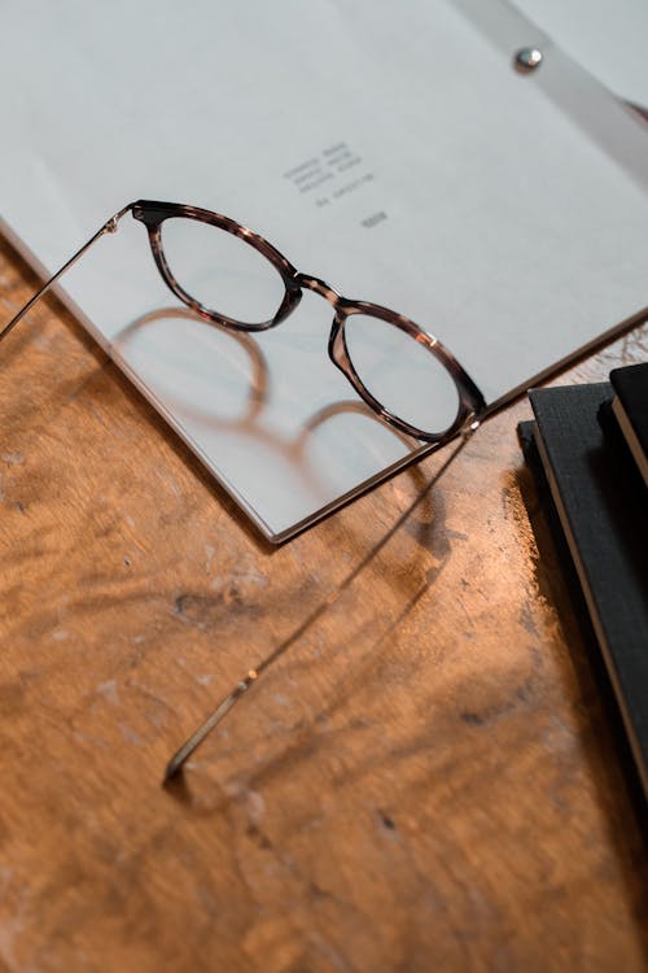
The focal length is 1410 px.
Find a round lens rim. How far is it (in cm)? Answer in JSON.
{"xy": [235, 230], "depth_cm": 46.0}
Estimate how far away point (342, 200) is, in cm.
49.9
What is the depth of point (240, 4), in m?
0.551
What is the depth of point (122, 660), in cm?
42.5
